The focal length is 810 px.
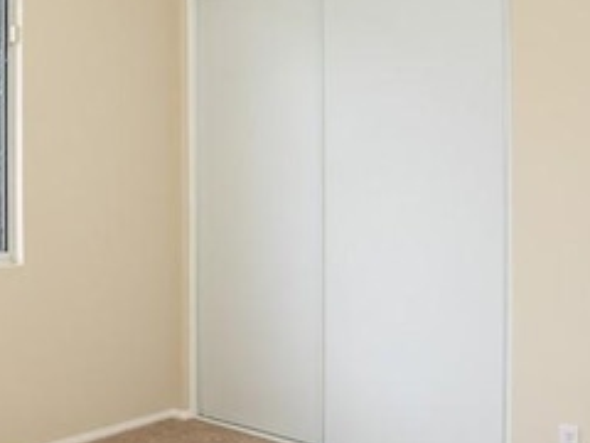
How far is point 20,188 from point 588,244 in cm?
236

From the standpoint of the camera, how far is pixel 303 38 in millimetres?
3893

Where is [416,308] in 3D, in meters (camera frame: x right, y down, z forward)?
(0.50, 0.37, 3.57)

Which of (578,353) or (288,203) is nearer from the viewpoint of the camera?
(578,353)

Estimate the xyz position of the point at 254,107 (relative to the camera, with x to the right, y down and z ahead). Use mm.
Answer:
(-216, -580, 4092)

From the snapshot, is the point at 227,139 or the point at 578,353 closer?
the point at 578,353

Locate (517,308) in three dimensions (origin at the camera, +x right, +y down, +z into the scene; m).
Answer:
(0.83, 0.33, 3.26)

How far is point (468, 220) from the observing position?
341 centimetres

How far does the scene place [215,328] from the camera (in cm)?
433

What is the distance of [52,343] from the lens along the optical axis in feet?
12.2

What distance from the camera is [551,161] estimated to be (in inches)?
125

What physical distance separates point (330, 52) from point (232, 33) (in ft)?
2.14

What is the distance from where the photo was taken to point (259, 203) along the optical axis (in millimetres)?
4106

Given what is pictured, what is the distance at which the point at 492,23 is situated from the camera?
10.9 feet

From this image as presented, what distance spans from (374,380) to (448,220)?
0.80 m

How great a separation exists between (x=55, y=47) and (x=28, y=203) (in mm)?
749

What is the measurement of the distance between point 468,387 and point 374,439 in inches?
21.2

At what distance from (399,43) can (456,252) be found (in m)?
0.93

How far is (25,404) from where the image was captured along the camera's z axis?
361 cm

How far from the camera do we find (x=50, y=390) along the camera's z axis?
3726mm

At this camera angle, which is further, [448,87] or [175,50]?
[175,50]
